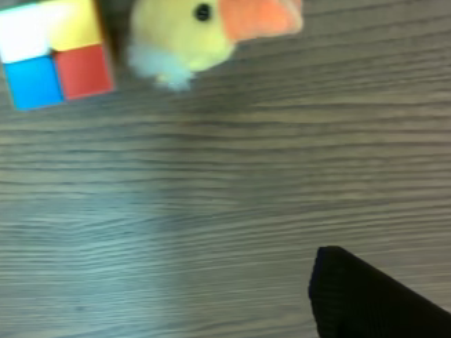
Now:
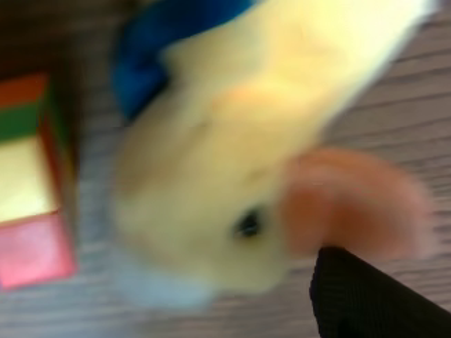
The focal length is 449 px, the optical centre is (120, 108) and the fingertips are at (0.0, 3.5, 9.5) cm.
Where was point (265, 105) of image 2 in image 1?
out of view
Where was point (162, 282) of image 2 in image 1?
[156, 53]
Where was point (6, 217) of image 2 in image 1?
[71, 46]
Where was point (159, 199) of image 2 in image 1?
[154, 1]
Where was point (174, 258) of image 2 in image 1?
[162, 36]
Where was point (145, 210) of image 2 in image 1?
[147, 10]
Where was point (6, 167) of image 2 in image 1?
[72, 12]
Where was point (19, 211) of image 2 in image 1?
[79, 43]
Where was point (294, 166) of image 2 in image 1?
out of view
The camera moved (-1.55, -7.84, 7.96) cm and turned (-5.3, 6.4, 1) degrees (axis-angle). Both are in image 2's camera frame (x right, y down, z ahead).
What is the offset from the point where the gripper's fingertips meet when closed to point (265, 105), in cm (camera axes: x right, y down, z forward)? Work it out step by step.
In image 1: out of view, so can't triangulate
Depth by eye ~ 9.5 cm
Right of the camera = (x - centre x) * depth / focal length = (265 - 120) * 9.5 / 449 = 3.1 cm
Down from the camera = (y - centre y) * depth / focal length = (105 - 108) * 9.5 / 449 = -0.1 cm
Offset = (right, down, depth) - fingertips = (3.1, -0.1, 9.5) - (0.0, 3.5, 9.5) = (3.1, -3.6, 0.0) cm
Is that point where the fingertips would close? no
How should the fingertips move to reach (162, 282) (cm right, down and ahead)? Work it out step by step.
In image 1: (156, 53)
Lens distortion: small
Without the rotation = (156, 53) rotated by (5.3, -6.4, -1) degrees = (105, 10)
Shift in y = 10 - 282 = -272 px
Pixels from centre = 10 - 108 = -98 px
Depth = (focal length * move down - pixels from centre * move ahead) / shift = (449 * (-7.84) - (-98) * 7.96) / (-272) = (-3520.16 - (-780.08)) / (-272) = -2740.08 / (-272) = 10.1 cm
Right of the camera = (x - centre x) * depth / focal length = (162 - 120) * 10.1 / 449 = 0.9 cm
Down from the camera = (y - centre y) * depth / focal length = (282 - 108) * 10.1 / 449 = 3.9 cm
Offset = (right, down, depth) - fingertips = (0.9, 3.9, 10.1) - (0.0, 3.5, 9.5) = (0.9, 0.4, 0.6) cm
Is that point where the fingertips would close? yes
